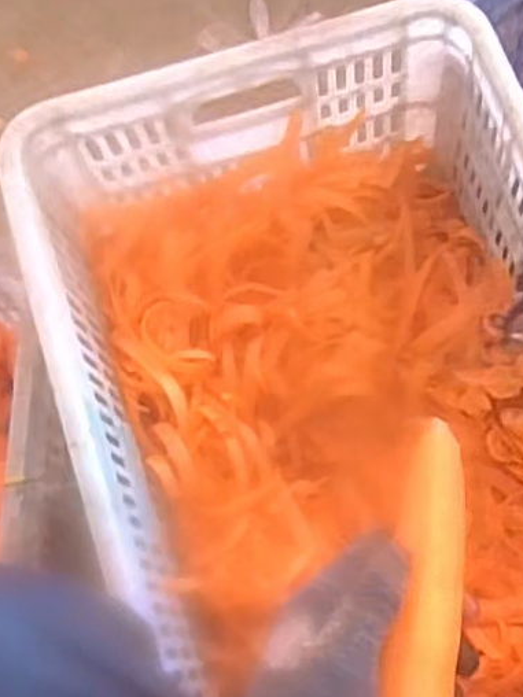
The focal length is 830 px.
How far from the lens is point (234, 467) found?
29.92 inches

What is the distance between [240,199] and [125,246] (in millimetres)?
121

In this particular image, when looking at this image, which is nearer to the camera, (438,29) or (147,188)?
(438,29)

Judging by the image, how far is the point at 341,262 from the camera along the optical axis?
82.8cm

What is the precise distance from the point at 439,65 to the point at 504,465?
0.381 metres

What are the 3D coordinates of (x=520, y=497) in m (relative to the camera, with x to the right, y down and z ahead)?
(0.248, 0.143, 0.757)

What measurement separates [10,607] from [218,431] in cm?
35.7

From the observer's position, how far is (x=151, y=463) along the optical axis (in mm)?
756

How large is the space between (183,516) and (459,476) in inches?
16.08

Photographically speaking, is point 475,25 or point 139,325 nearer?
point 475,25

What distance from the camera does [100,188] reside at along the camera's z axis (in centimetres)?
84.9

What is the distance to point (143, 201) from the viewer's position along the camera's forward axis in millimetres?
872

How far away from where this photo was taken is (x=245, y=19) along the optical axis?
1.184m

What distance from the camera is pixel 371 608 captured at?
0.352m

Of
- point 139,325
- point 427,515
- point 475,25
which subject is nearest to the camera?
point 427,515

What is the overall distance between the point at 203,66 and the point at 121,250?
197 mm

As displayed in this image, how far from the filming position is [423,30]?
74.9cm

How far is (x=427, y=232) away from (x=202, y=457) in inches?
13.59

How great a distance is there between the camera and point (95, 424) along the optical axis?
660 mm

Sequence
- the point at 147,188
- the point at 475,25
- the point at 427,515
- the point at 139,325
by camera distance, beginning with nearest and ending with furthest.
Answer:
the point at 427,515, the point at 475,25, the point at 139,325, the point at 147,188

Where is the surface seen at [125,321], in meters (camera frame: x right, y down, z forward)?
(-0.124, -0.022, 0.811)

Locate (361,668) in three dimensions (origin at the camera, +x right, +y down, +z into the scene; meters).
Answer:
(0.043, 0.140, 0.345)

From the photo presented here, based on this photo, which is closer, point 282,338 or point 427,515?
point 427,515
